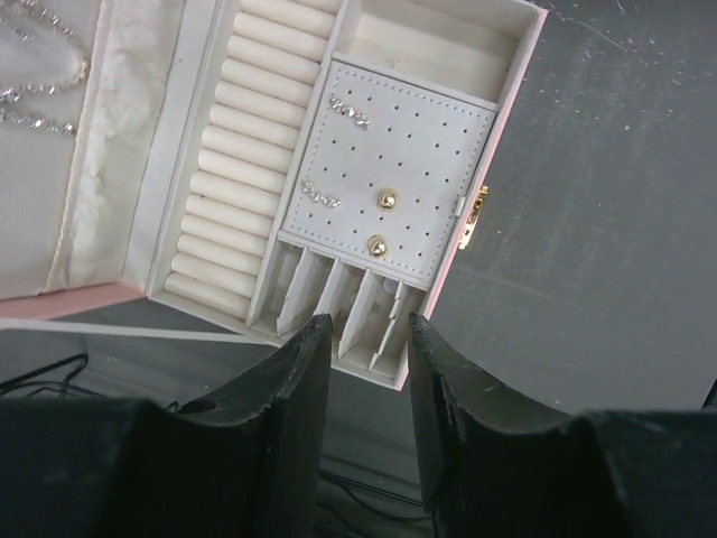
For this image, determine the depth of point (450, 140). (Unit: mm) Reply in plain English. Point (450, 140) has a depth from the camera of 244 mm.
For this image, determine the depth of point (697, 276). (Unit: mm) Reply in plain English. Point (697, 276) has a depth from the camera of 317 mm.
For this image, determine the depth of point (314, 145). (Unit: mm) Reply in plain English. Point (314, 145) has a depth from the camera of 254 mm.
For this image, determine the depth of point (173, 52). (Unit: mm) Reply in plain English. Point (173, 52) has a depth from the camera of 246 mm.
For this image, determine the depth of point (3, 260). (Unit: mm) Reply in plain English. Point (3, 260) has a depth from the camera of 203 mm.
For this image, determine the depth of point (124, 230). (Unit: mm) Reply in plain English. Point (124, 230) has a depth from the camera of 260 mm.
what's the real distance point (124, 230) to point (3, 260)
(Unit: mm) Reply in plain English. The 3D distance between point (124, 230) and point (3, 260) comes to 65 mm.
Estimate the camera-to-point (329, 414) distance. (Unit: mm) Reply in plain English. Point (329, 414) lies at roughly 363 mm from the camera.
